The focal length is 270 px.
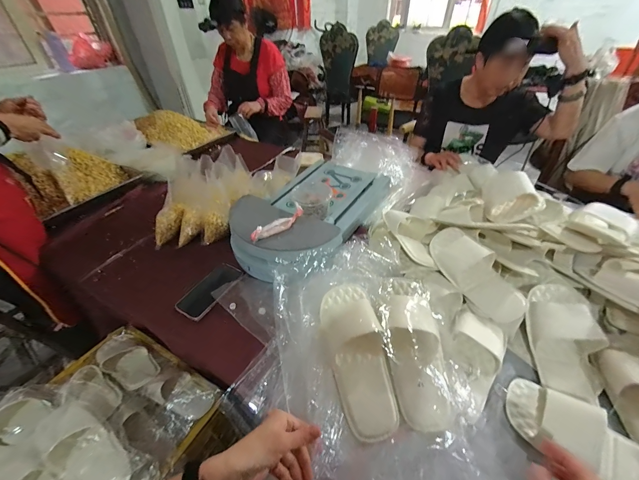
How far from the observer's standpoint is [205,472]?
346 millimetres

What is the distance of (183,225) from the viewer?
2.512 ft

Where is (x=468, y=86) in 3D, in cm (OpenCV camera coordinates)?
(56.6, -58.3, 102.7)

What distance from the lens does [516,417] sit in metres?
0.437

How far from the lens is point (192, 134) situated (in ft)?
4.164

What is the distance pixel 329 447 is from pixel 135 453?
41.5 centimetres

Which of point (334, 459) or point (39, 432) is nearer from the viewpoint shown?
point (334, 459)

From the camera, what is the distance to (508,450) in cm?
41.5

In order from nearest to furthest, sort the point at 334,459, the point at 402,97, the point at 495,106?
the point at 334,459, the point at 495,106, the point at 402,97

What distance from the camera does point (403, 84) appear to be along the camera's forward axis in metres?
2.443

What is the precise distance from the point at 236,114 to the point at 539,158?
1461mm

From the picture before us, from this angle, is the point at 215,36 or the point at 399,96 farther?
the point at 399,96

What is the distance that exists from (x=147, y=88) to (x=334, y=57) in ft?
5.299

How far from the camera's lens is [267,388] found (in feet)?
1.618

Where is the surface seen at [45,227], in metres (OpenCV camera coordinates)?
(-0.794, -0.036, 0.784)

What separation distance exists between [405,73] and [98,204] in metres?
2.521

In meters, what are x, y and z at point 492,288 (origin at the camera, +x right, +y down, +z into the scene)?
(0.345, 0.097, 0.541)

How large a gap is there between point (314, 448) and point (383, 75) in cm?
278.6

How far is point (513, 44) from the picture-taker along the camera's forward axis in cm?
81.9

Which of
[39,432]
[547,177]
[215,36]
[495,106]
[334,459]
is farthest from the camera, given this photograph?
[215,36]

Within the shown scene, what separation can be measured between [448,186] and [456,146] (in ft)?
1.041

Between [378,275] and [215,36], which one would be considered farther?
[215,36]

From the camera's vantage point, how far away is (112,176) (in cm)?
100.4
